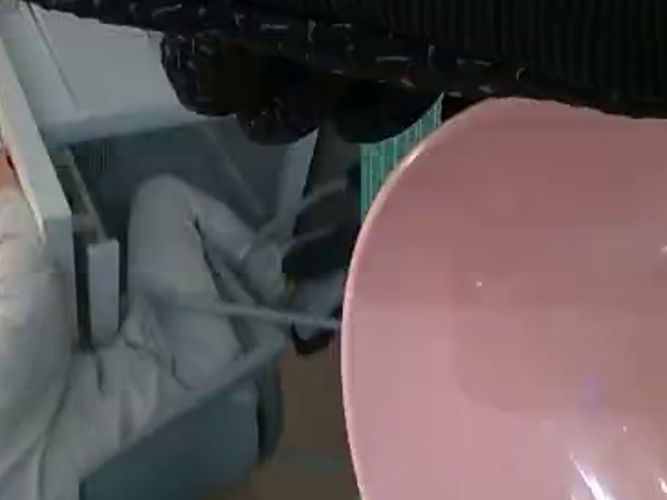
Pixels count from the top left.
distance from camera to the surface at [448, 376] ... 188 millimeters
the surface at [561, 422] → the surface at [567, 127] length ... 81 millimeters
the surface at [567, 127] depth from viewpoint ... 142 millimeters
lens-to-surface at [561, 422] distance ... 189 millimeters
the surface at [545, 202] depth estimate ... 159 millimeters
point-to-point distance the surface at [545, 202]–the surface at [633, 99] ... 103 millimeters
